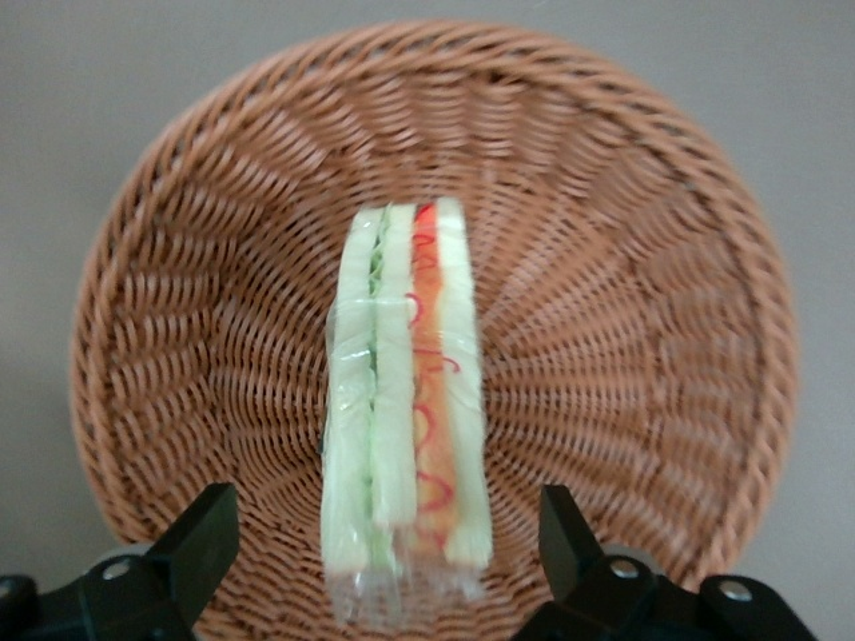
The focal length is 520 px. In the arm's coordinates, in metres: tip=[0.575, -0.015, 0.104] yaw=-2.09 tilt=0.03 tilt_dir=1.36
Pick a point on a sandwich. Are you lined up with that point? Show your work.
Sandwich: pixel (402, 415)
Spot straight below the gripper: (392, 493)
Offset right in the image ≈ 0.003 m
Offset up in the image ≈ 0.026 m
Image right, in the arm's axes = (cos(yaw), sin(yaw)) = (cos(-2.09), sin(-2.09)) = (-0.496, -0.868)
Image up, in the arm's axes = (-sin(yaw), cos(yaw)) = (0.868, -0.496)
Move = offset right × image right + offset up × image up = 0.003 × (-0.496, -0.868) + 0.026 × (0.868, -0.496) = (0.021, -0.015) m
Goal = tip + move = (0.575, -0.015) + (0.021, -0.015) = (0.596, -0.030) m
Distance to move = √(0.021² + (-0.015)²) = 0.026 m
Lined up (within 0.02 m)? 0.026 ≥ 0.02, so no
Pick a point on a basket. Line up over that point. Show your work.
Basket: pixel (628, 335)
Spot straight below the gripper: (392, 493)
Offset right in the image ≈ 0.104 m
Offset up in the image ≈ 0.032 m
Image right, in the arm's axes = (cos(yaw), sin(yaw)) = (cos(-2.09), sin(-2.09)) = (-0.496, -0.868)
Image up, in the arm's axes = (-sin(yaw), cos(yaw)) = (0.868, -0.496)
Move = offset right × image right + offset up × image up = 0.104 × (-0.496, -0.868) + 0.032 × (0.868, -0.496) = (-0.024, -0.106) m
Goal = tip + move = (0.575, -0.015) + (-0.024, -0.106) = (0.551, -0.121) m
Distance to move = √((-0.024)² + (-0.106)²) = 0.109 m
Already lined up (within 0.02 m)? 0.109 ≥ 0.02, so no
